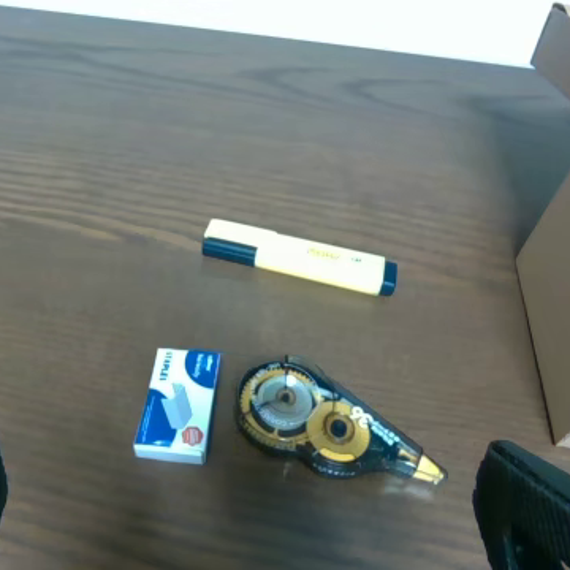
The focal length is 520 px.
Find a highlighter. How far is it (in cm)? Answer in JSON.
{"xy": [244, 244], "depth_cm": 30.8}
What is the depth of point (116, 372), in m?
0.257
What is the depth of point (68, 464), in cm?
22.4
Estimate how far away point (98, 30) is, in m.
0.540
